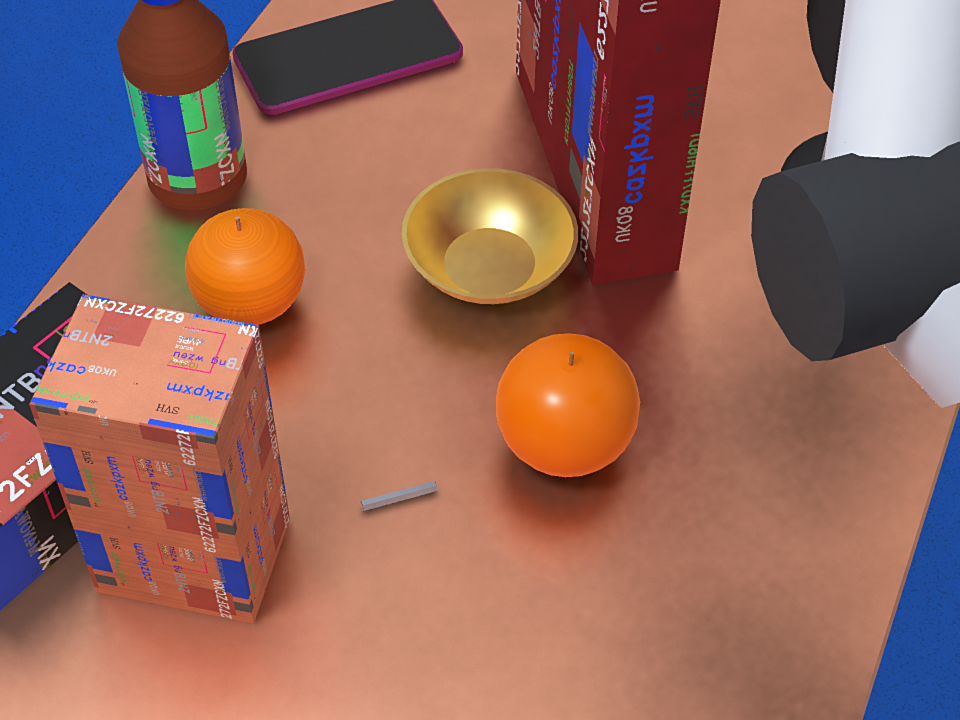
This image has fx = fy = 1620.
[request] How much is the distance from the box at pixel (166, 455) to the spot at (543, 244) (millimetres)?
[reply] 349 millimetres.
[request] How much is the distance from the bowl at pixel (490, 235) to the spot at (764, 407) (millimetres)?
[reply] 208 millimetres.
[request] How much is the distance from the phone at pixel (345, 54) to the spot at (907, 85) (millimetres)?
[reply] 517 millimetres.
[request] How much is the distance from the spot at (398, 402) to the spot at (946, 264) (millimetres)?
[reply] 369 millimetres.
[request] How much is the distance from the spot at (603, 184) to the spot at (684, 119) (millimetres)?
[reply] 61 millimetres.
